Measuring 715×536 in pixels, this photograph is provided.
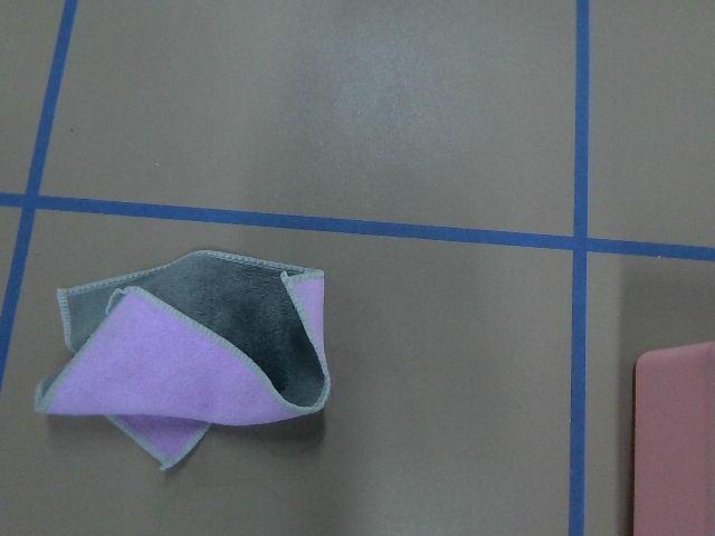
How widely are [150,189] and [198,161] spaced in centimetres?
4.0

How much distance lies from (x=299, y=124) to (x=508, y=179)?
161mm

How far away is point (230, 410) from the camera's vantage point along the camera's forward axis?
0.323 meters

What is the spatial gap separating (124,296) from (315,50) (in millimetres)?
229

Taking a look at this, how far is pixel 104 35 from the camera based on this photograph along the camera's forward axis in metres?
0.400

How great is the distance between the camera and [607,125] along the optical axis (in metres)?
0.389

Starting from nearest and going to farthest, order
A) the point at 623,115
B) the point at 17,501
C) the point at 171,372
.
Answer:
the point at 171,372
the point at 17,501
the point at 623,115

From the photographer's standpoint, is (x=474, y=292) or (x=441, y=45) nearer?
(x=474, y=292)

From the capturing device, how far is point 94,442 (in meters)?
0.350

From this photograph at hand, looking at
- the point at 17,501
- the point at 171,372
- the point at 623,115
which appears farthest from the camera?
the point at 623,115

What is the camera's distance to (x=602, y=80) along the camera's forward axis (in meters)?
0.395

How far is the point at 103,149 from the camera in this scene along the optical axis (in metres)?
0.384

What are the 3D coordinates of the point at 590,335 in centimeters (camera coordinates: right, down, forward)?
(16.3, 4.9, 36.4)

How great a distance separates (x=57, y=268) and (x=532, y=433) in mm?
353

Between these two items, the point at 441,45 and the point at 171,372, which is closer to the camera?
the point at 171,372

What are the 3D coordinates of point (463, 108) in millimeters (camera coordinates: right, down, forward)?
(79, -119, 391)

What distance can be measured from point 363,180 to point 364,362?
13.2 cm

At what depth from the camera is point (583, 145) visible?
1.269 feet

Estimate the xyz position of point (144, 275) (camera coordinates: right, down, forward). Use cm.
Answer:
(-15.2, 0.6, 36.6)

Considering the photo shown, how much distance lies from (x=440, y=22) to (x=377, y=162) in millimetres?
125

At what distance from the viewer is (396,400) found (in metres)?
0.356

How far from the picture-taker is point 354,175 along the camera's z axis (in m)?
0.382

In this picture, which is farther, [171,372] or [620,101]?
[620,101]
